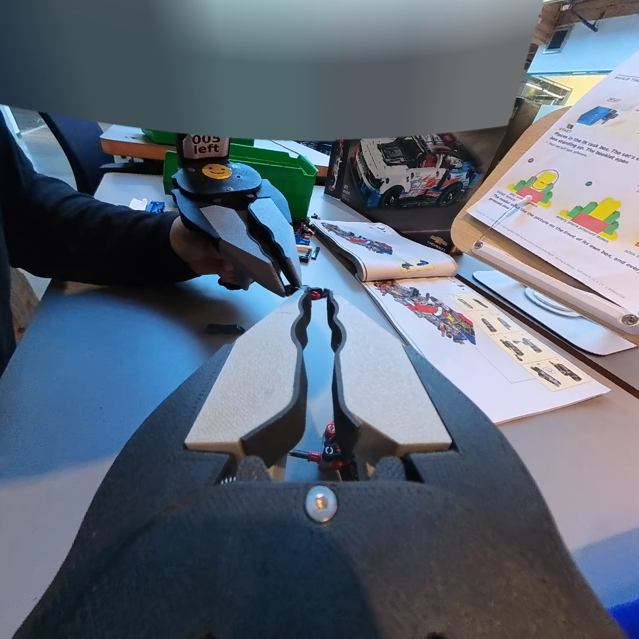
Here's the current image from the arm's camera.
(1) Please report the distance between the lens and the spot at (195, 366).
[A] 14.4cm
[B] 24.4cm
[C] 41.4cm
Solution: [B] 24.4cm
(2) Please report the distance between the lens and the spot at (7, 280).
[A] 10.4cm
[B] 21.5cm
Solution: [B] 21.5cm
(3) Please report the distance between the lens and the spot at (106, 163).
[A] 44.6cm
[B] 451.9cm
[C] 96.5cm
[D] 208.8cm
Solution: [C] 96.5cm
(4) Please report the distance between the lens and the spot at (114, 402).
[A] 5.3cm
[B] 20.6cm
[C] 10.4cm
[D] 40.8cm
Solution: [B] 20.6cm
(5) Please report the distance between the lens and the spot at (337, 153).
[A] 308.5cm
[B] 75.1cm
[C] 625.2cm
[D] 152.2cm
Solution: [B] 75.1cm
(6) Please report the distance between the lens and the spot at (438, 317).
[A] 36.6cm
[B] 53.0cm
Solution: [A] 36.6cm
